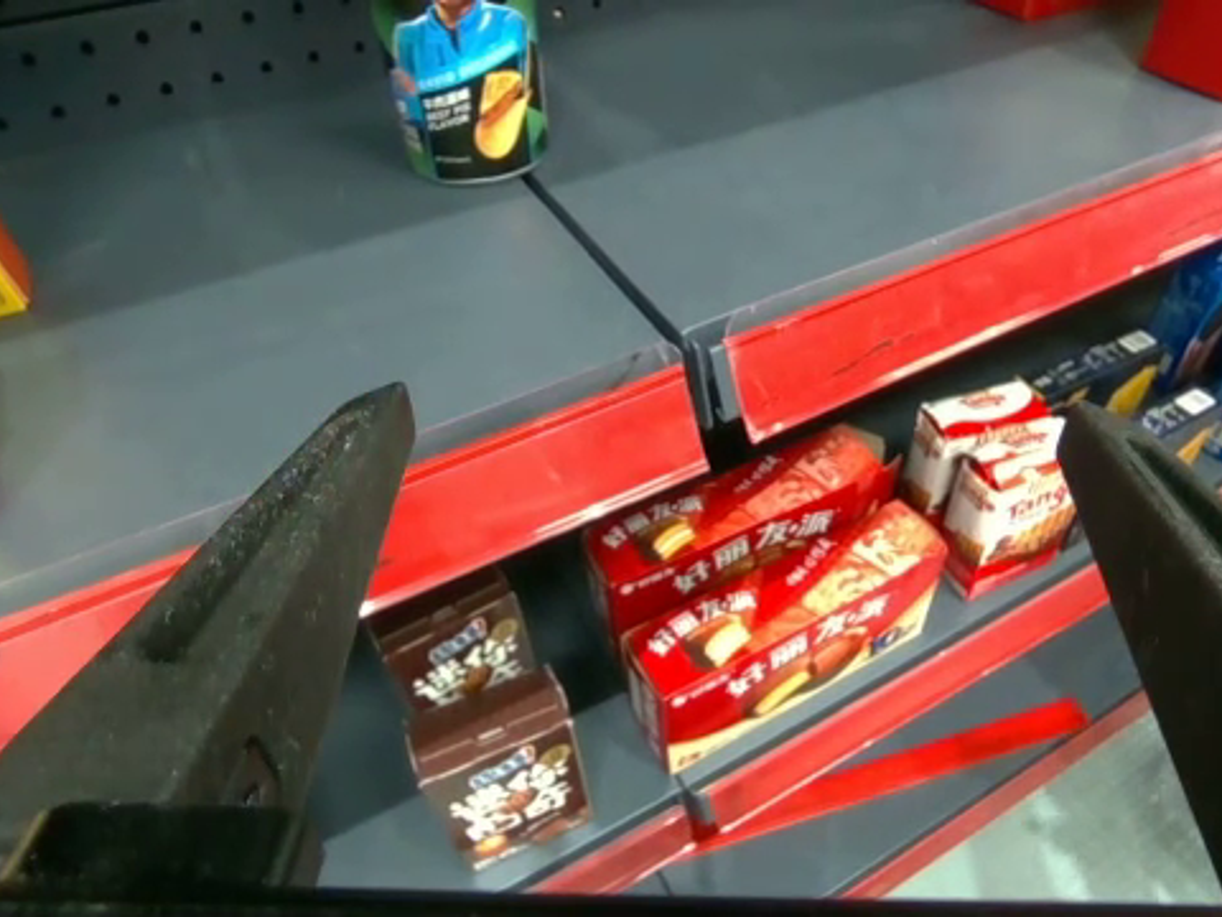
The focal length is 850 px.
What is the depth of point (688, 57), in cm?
45.5
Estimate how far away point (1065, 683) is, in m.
1.091
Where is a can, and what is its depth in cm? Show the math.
Pixel: (462, 42)
Endpoints: (395, 94), (539, 82)
Apparent size = √((539 - 395)² + (94 - 82)²) = 144 px
Actual size ≈ 6.1 cm
Depth = focal length · actual size / apparent size = 850 · 6.1 / 144 = 36.0 cm
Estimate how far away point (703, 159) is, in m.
0.390
